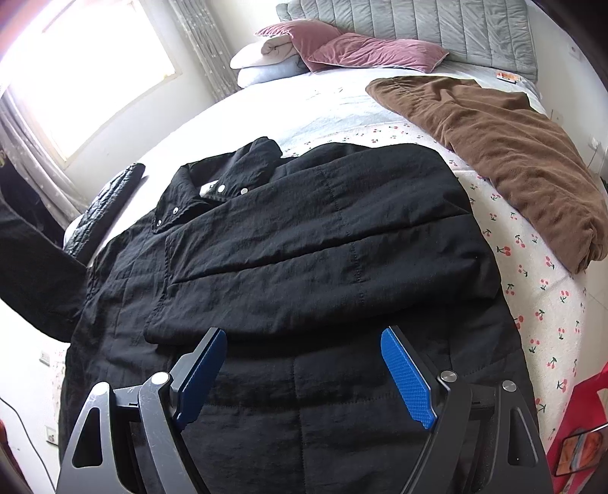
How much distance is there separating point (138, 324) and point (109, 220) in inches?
22.50

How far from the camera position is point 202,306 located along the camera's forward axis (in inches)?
7.95

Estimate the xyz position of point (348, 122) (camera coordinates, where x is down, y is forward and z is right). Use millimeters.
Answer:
(-295, 410, 89)

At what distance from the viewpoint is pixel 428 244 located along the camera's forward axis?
156 millimetres

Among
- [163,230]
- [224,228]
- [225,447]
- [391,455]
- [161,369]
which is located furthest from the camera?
[163,230]

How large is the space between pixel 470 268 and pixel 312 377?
0.454 feet

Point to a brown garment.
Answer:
(512, 151)

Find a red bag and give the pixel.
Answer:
[585,418]

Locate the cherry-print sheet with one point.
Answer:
[532,274]

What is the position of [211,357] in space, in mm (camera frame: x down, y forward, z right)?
(40, 90, -40)

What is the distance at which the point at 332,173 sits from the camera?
0.778 feet

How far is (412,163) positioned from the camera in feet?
0.684

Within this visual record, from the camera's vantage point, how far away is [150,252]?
0.301m

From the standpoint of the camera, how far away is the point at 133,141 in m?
1.503

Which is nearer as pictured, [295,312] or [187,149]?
[295,312]

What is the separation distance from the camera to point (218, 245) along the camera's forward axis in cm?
24.1

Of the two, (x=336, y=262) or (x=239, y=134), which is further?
(x=239, y=134)

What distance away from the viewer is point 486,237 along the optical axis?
193 mm

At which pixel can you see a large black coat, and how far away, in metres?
[323,227], 0.199 metres

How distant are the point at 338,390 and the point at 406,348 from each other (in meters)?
0.070

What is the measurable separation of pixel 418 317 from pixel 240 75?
1792mm

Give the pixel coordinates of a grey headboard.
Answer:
[436, 27]
